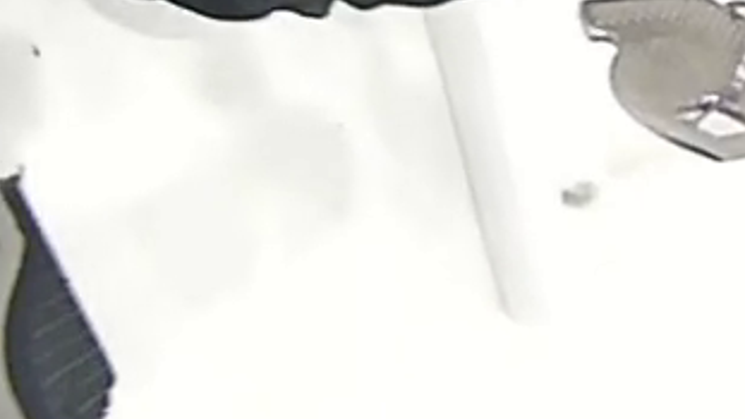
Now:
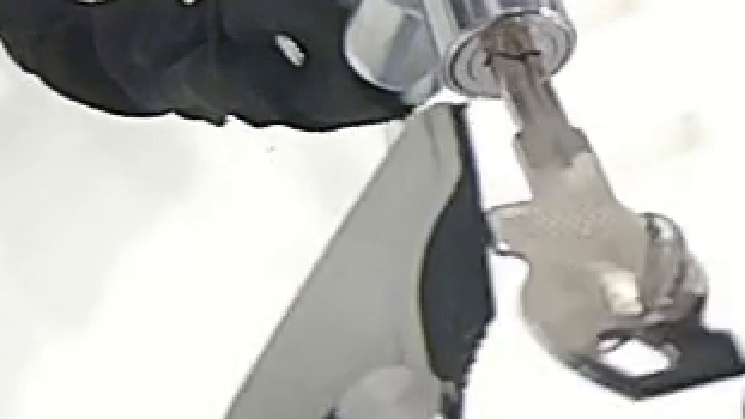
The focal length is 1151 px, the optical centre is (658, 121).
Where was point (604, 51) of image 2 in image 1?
hidden
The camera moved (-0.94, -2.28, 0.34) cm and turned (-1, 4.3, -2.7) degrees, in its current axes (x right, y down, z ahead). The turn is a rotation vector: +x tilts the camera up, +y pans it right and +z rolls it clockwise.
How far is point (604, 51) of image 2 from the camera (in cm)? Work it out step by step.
Match in image 1: hidden, so can't triangulate
Estimated depth ≈ 49.7 cm
